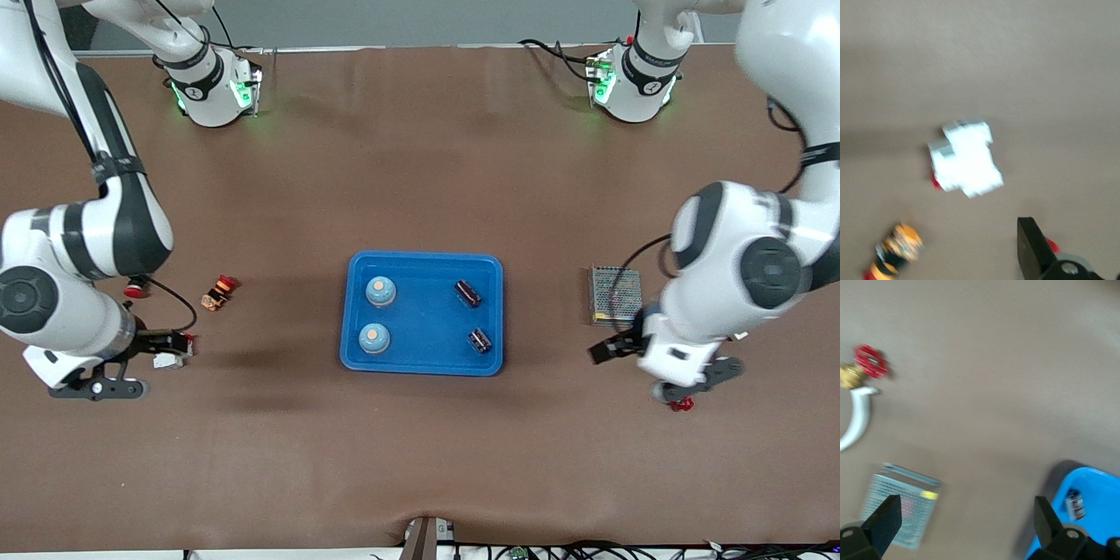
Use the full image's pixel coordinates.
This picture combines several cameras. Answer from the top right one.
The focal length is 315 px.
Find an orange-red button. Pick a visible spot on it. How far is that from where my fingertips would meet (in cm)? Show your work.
Where the fingertips would meet: at (924, 223), depth ≈ 16.4 cm
Orange-red button: at (893, 258), depth ≈ 35.6 cm
Forward = object depth - fingertip depth = 35.6 - 16.4 = 19.2 cm
Right of the fingertips ≈ -4.8 cm
Down from the fingertips ≈ 11.0 cm
Distance = sqrt(forward^2 + right^2 + down^2) = sqrt(19.2^2 + (-4.8)^2 + 11.0^2) = 22.6 cm
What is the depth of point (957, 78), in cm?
35.4
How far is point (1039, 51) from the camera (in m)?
0.362
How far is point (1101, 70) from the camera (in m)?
0.378
